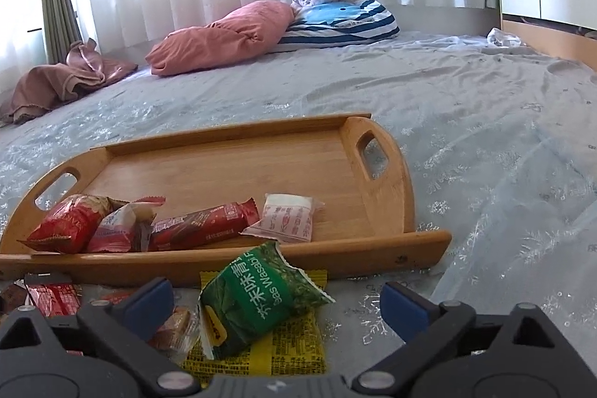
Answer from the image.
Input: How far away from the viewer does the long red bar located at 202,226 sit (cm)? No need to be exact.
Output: Roughly 23 cm from the viewpoint.
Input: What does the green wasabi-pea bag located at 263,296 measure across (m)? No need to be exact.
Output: About 0.04 m.
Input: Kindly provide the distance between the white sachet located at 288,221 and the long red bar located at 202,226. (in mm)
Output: That's roughly 59 mm.
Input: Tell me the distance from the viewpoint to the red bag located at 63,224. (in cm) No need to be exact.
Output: The red bag located at 63,224 sits about 22 cm away.
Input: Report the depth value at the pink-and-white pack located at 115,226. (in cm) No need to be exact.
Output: 23 cm, roughly.
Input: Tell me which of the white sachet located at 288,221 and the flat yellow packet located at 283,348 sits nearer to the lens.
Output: The flat yellow packet is in front.
